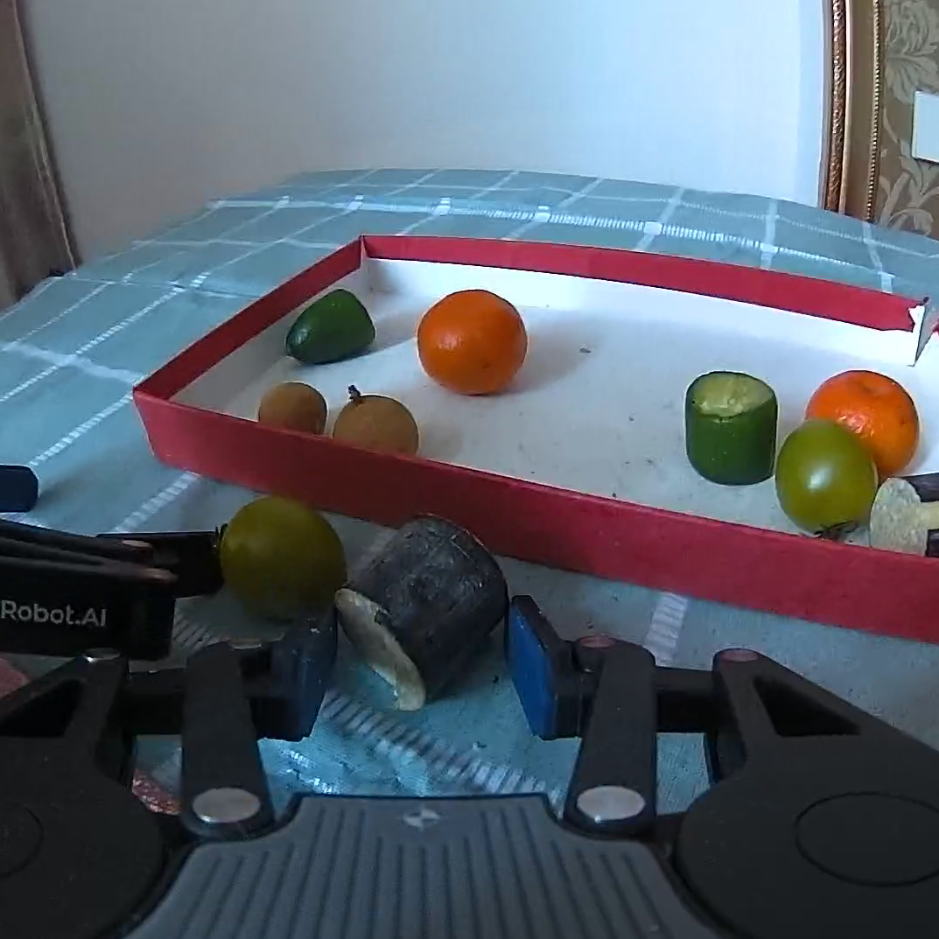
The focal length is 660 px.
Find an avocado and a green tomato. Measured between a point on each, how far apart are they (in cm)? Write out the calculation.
Avocado: pixel (331, 329), depth ≈ 28.7 cm
Green tomato: pixel (827, 475), depth ≈ 16.7 cm
Difference across the image ≈ 17.2 cm
Depth difference = 28.7 - 16.7 = 12.0 cm
Total distance = √(difference across the image² + depth difference²) = √(17.2² + 12.0²) = 21.0 cm
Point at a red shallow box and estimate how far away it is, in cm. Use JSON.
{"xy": [676, 530], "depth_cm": 15.3}
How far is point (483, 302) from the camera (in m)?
0.248
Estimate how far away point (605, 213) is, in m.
0.488
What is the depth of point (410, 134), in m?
0.824
